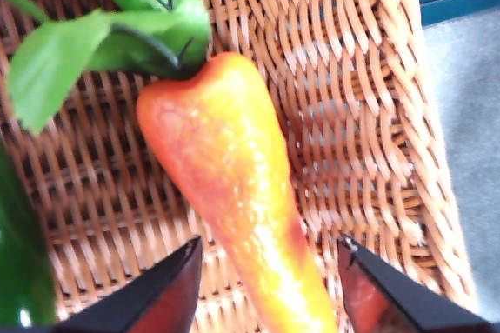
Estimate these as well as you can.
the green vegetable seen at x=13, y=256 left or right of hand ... Left.
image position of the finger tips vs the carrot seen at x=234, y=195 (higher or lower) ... Lower.
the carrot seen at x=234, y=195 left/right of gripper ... Left.
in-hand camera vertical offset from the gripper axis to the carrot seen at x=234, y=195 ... 2 cm up.
